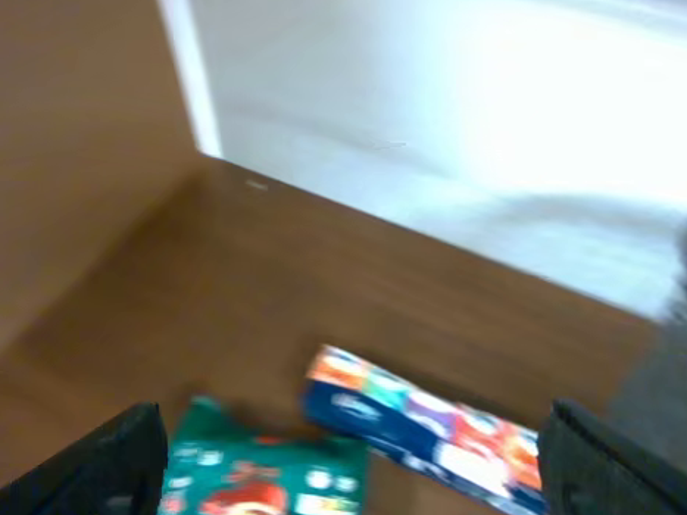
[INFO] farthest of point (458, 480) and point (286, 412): Point (286, 412)
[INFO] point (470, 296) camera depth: 66.2 cm
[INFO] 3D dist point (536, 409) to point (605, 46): 40.2 cm
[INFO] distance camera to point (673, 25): 41.5 cm
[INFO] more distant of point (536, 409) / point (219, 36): Point (219, 36)
